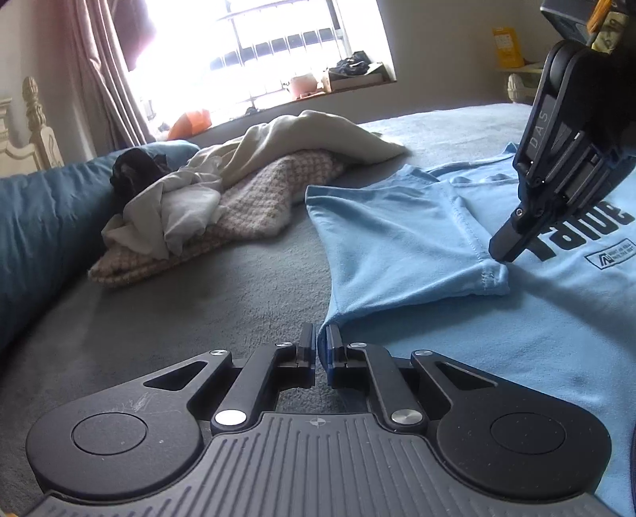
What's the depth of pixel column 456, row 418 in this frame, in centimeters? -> 5.8 centimeters
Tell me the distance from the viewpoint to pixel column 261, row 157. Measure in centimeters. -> 43.4 centimeters
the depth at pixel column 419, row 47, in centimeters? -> 132.2 centimeters
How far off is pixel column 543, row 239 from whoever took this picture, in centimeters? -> 19.7 centimeters
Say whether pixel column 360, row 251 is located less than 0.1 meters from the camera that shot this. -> no
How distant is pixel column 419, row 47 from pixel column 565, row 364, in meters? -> 1.832 meters
